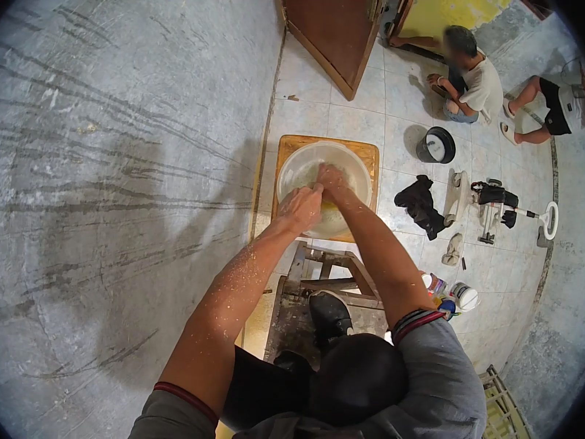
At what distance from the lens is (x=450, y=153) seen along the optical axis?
1.109 meters

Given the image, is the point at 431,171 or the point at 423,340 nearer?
the point at 423,340

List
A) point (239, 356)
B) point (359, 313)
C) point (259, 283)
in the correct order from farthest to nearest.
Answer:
point (359, 313) → point (239, 356) → point (259, 283)

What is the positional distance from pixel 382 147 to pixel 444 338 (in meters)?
1.350

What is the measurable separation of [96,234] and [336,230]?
0.549 m

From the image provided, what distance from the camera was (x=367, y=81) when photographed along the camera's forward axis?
1.288 m

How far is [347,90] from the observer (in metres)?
1.233

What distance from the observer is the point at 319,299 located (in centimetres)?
59.9

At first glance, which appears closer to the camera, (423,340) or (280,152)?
(423,340)

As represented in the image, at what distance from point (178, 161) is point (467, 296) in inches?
70.09

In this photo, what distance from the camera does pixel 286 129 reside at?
139.2 cm

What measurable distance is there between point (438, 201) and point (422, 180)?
0.625 ft

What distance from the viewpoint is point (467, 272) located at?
1293mm

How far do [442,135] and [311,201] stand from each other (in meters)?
1.256

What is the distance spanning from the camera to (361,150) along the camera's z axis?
64.4 cm

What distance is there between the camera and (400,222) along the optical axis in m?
1.369

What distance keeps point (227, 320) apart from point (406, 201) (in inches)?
53.19

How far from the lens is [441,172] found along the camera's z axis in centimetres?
128.8

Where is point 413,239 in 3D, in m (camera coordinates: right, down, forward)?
(0.816, 0.134, 1.349)

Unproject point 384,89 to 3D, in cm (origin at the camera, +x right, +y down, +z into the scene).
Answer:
(66.8, -92.3, 130.6)

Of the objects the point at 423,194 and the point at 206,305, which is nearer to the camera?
the point at 206,305

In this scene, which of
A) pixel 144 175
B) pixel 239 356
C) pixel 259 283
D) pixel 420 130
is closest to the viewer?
pixel 259 283

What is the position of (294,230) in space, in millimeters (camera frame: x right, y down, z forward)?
(4, 20, 410)
